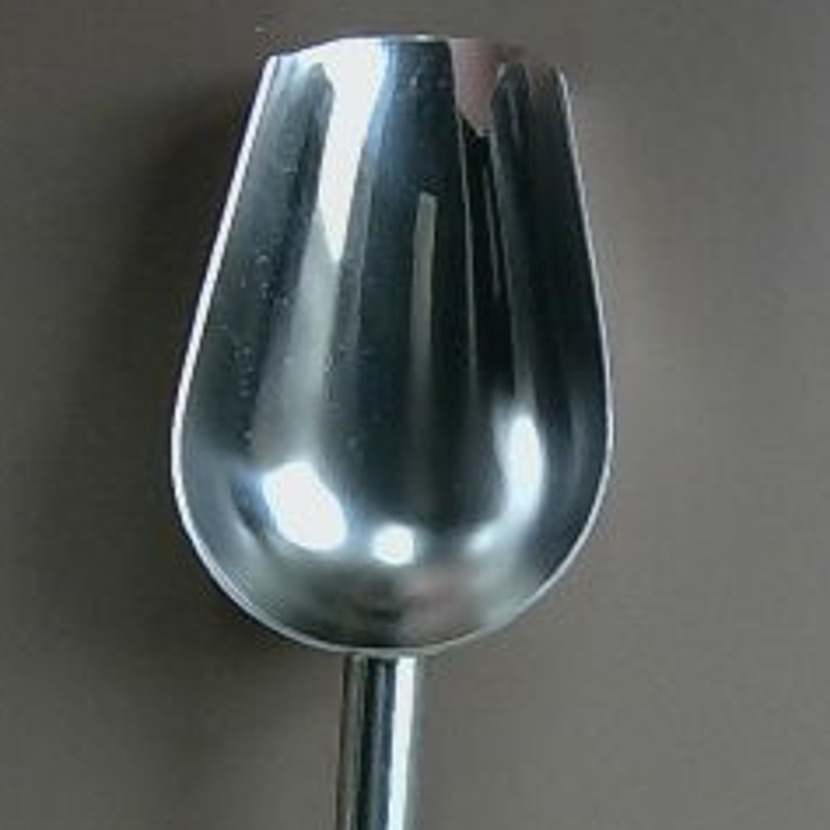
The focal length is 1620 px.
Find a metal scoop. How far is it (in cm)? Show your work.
Pixel: (393, 390)
Edges: (208, 565), (565, 565)
Size in pixels = 565 - 208 = 357 px
Physical size ≈ 7.8 cm
Depth = focal length * physical size / size in pixels = 1620 * 7.8 / 357 = 35.4 cm
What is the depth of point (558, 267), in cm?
36.5
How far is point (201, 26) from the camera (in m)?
0.393
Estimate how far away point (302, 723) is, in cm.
40.3
